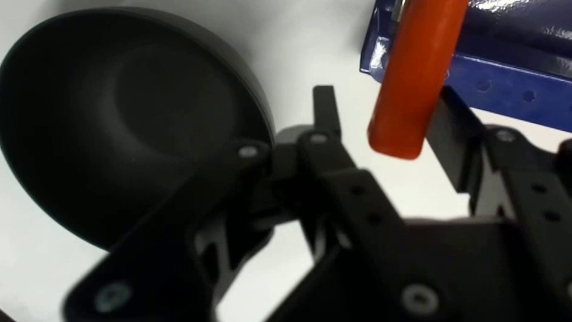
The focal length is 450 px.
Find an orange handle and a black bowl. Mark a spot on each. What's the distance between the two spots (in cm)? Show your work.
Orange handle: at (426, 41), depth ~ 15.6 cm
Black bowl: at (66, 84), depth ~ 33.1 cm
Offset in the image plane ~ 22.2 cm
Depth offset = 33.1 - 15.6 = 17.5 cm
Straight-line distance = sqrt(offset in the image plane**2 + depth offset**2) = sqrt(22.2**2 + 17.5**2) = 28.3 cm
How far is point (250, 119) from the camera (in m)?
0.341
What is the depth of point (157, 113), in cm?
36.3
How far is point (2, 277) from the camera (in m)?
0.425
